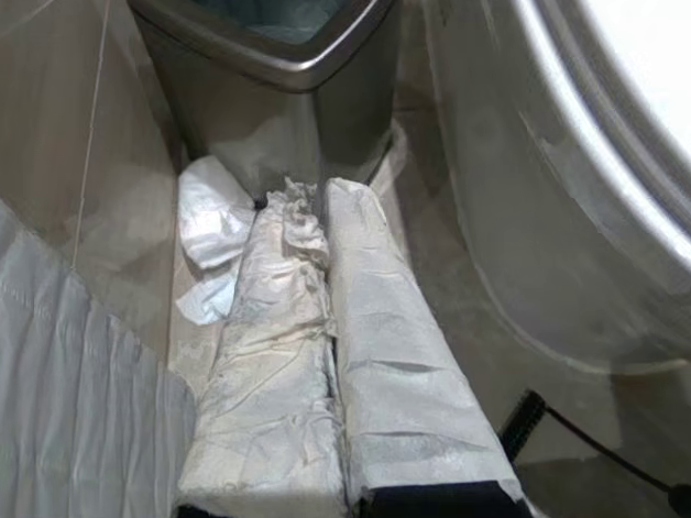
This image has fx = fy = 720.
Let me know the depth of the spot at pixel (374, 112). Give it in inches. around 29.9 inches
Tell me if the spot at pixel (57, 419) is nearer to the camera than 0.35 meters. yep
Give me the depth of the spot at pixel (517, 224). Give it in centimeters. around 70.9 centimeters
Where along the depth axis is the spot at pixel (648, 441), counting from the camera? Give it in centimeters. around 73.3 centimeters
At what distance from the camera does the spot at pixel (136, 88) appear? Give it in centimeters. around 72.2 centimeters
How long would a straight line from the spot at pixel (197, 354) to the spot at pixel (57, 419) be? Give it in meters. around 0.529 meters
